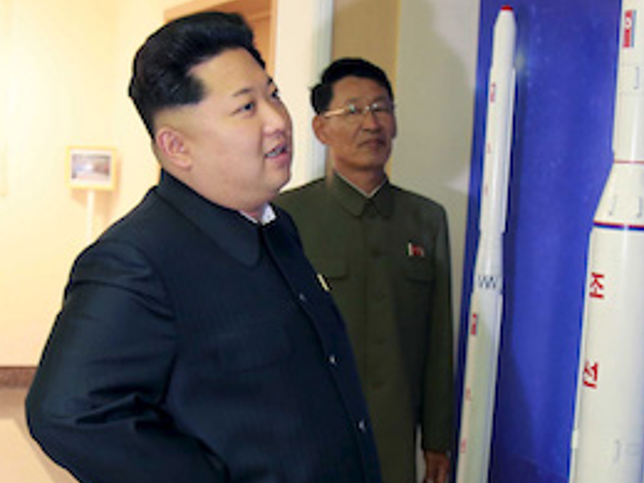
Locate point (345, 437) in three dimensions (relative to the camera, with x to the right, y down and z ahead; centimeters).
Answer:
(3, 26, 168)

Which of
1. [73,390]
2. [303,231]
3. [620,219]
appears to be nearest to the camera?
[73,390]

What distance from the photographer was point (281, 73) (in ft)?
11.9

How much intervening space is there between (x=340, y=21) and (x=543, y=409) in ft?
3.96

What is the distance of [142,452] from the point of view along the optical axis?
1516 millimetres

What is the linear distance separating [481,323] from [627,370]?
0.66 meters

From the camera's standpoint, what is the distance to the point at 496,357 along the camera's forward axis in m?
3.22

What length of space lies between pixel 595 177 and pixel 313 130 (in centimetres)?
72

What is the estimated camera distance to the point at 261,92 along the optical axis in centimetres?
168

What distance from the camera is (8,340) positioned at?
24.4 feet

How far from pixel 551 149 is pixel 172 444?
1.95 meters

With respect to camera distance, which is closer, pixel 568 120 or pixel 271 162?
pixel 271 162

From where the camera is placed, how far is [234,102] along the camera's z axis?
165 centimetres

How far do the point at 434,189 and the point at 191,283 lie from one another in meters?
2.08

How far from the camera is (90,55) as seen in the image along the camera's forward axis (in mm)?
7599

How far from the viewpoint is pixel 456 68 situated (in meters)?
3.63

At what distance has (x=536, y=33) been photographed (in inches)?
131

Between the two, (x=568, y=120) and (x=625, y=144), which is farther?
(x=568, y=120)

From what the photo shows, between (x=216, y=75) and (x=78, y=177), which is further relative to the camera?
(x=78, y=177)

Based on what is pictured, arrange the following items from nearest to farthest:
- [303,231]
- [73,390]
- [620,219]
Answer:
[73,390] < [620,219] < [303,231]

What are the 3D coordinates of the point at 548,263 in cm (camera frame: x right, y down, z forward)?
(58, 6, 325)

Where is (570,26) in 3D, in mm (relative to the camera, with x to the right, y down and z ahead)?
(618, -537, 3196)

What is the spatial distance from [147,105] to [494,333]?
1695 millimetres
